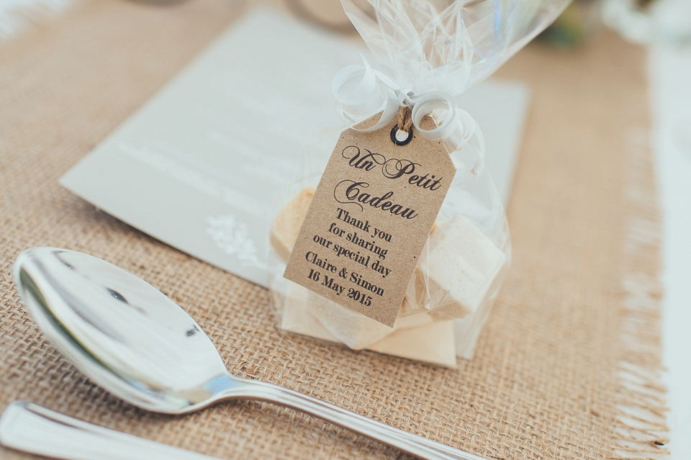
Query: How long is the curled ribbon @ (391, 96) at its longest point? Roughly is fine. Use a full sentence.
Result: At its longest, the curled ribbon @ (391, 96) measures roughly 5cm.
Query: Between the white card @ (247, 141) and the stack of marshmallow @ (421, 306), who has larger size in reality? Use a full sentence.
Result: In the comparison of the white card @ (247, 141) and the stack of marshmallow @ (421, 306), the larger is the white card.
Query: Tell me how far into the scene the white card @ (247, 141) sits, measured from the camera. Roughly is fine. Use a full sentence.
Result: Relative to the camera, the white card @ (247, 141) sits at a depth of 30cm.
